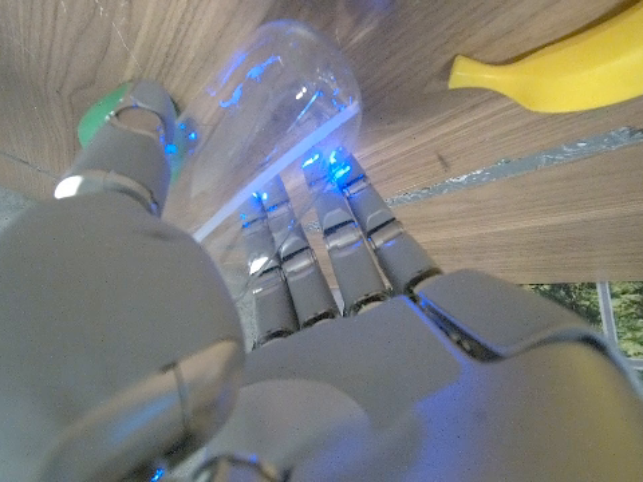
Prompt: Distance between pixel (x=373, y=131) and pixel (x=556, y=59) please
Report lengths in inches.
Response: ~4.6 inches

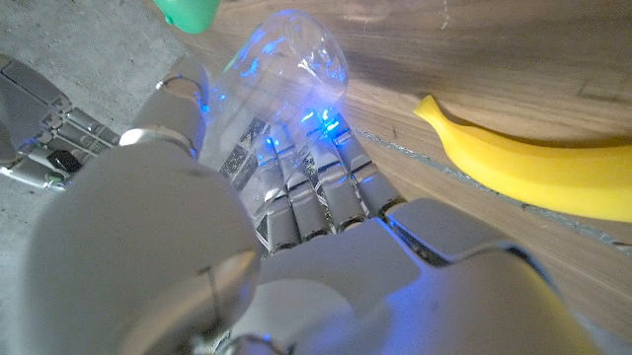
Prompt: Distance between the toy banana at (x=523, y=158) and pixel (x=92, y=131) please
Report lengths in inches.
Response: ~18.1 inches

